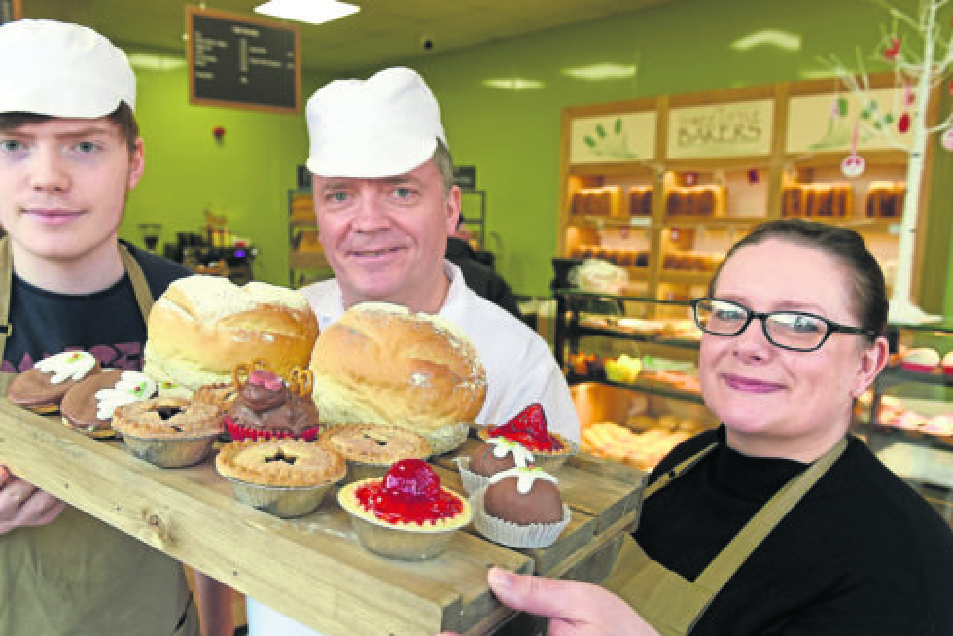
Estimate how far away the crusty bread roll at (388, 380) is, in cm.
99.3
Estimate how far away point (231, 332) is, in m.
1.041
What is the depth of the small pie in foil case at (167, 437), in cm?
97.8
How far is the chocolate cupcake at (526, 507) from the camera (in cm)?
82.7
